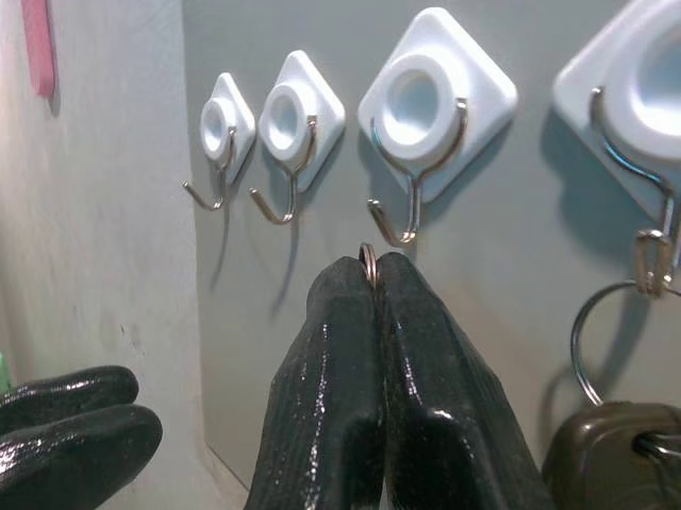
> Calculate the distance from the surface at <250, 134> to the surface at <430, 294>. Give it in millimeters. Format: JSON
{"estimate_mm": 136}
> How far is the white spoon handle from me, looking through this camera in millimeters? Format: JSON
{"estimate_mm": null}
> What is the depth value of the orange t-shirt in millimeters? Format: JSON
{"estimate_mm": null}
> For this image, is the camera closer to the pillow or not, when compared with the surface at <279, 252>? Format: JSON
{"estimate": null}
